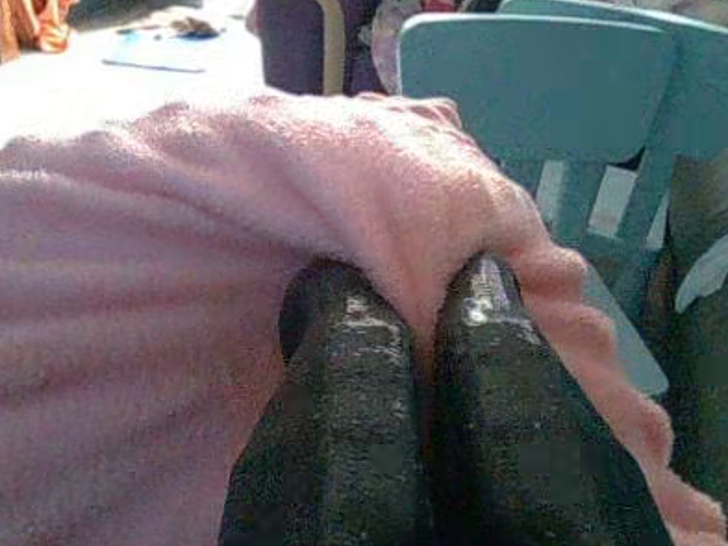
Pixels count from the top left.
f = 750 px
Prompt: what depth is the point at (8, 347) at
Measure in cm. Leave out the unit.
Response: 9.8

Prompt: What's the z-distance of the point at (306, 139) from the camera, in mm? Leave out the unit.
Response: 101

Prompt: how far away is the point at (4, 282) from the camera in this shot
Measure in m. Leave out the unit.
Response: 0.103

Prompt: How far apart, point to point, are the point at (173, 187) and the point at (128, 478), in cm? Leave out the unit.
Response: 3.9

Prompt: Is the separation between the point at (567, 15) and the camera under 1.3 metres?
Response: Yes

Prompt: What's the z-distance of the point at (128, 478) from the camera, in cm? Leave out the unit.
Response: 9.6

